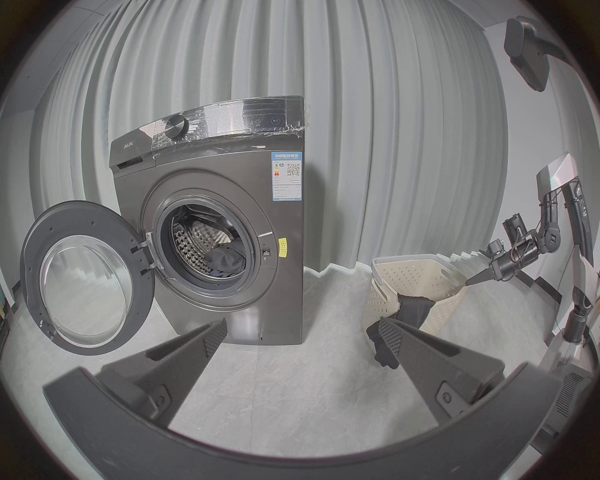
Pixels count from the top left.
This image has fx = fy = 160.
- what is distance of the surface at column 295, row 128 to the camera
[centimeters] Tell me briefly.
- Somewhere near 29.4 cm.
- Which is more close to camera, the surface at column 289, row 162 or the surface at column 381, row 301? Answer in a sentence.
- The surface at column 289, row 162 is nearer the lens.
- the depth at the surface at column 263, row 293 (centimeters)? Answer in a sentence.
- The surface at column 263, row 293 sits about 48.4 cm away.
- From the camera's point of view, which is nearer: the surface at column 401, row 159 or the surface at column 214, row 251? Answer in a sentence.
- The surface at column 214, row 251 is closer.
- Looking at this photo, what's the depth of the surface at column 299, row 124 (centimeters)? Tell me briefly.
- 29.3 cm, roughly.
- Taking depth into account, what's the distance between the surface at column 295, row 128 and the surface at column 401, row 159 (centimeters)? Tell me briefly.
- 93.7 cm or so.
